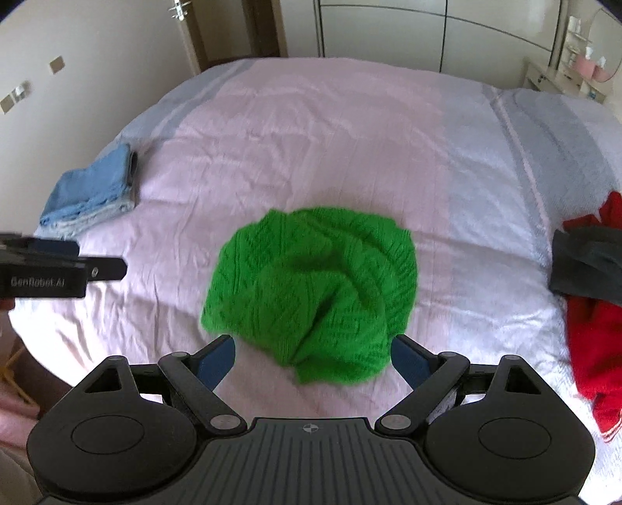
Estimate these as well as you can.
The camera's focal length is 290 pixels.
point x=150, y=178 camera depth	25.7 inches
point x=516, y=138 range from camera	24.3 inches
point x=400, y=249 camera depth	18.1 inches
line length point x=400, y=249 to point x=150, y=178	25.5 inches
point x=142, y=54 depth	54.1 inches
